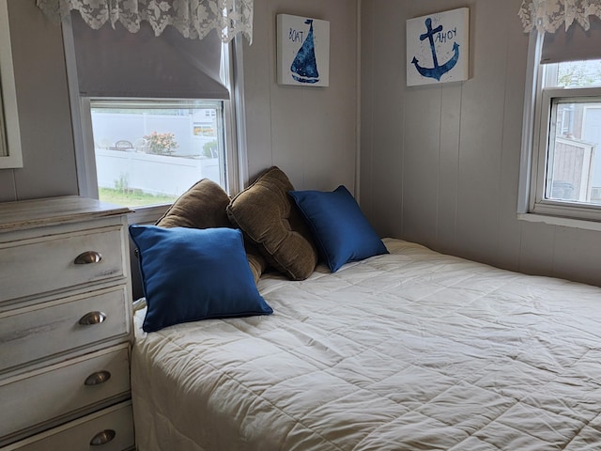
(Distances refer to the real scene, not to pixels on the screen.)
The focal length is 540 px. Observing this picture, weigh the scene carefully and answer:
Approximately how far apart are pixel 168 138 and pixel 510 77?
164 cm

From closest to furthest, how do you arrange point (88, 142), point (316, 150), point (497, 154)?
point (88, 142)
point (497, 154)
point (316, 150)

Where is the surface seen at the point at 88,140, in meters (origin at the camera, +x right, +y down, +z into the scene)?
(-0.88, -0.35, 2.23)

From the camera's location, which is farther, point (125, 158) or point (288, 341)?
point (125, 158)

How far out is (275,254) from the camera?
244 cm

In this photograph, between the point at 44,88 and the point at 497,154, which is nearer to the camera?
the point at 44,88

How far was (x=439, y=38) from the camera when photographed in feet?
9.02

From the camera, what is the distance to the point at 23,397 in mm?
1652

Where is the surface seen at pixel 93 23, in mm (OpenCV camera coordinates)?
(-798, -777, 2066)

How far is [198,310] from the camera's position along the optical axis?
1.94 metres

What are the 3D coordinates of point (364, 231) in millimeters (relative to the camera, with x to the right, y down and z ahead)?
(331, 31, 2754)

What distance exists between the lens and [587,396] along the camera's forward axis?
1402 millimetres

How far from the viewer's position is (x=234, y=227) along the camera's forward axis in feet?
8.12

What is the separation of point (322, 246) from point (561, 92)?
1.28 metres

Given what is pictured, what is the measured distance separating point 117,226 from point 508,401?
1.31 meters

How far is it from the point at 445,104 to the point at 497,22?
1.52 feet

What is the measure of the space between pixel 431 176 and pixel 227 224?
3.88ft

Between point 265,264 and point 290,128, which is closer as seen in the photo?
point 265,264

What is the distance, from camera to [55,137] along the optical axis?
83.7 inches

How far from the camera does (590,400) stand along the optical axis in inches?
54.4

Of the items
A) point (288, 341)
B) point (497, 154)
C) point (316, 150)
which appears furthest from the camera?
point (316, 150)

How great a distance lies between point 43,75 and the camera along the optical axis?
206 cm

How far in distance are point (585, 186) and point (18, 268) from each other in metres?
2.29
